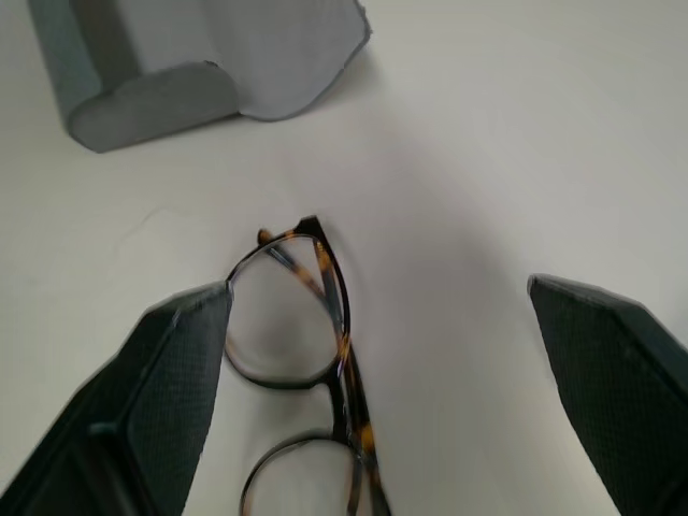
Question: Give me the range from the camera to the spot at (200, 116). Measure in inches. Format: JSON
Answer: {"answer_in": 6.3}

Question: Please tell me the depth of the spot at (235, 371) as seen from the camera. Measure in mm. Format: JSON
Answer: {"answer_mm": 137}

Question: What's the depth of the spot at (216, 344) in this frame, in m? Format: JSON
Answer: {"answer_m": 0.092}

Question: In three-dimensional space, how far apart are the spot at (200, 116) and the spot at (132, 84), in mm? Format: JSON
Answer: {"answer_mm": 29}

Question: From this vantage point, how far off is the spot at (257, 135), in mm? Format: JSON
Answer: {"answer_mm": 173}

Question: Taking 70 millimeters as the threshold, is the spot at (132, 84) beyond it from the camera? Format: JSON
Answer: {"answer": true}

